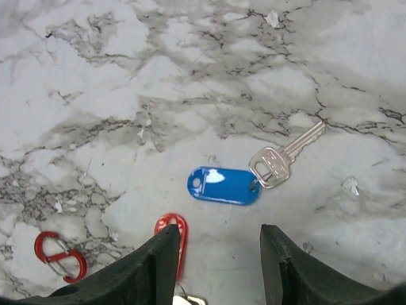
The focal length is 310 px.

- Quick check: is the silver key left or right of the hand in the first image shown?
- Right.
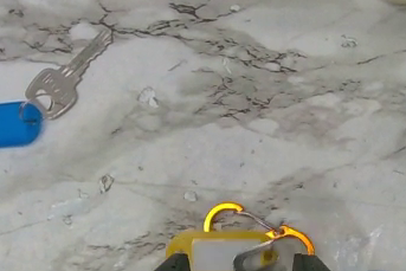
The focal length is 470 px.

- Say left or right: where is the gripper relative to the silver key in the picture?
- Right.
